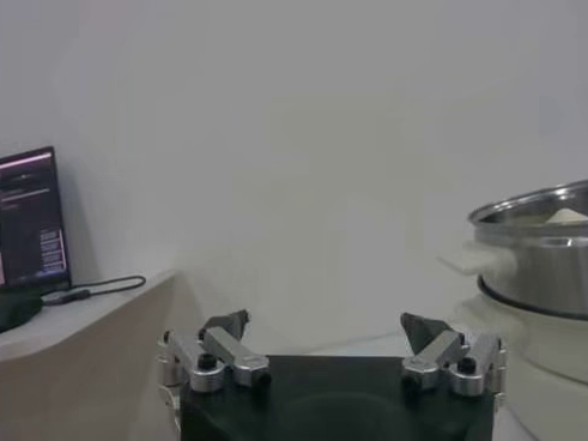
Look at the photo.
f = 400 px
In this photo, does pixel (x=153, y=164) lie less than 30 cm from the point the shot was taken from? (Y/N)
N
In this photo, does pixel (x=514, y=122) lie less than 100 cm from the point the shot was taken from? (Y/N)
Y
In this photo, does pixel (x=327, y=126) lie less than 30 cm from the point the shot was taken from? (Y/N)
N
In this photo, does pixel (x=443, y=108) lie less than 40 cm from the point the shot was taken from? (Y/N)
N
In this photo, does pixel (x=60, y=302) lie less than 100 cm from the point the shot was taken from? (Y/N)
Y
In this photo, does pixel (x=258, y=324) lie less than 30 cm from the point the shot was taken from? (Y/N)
N
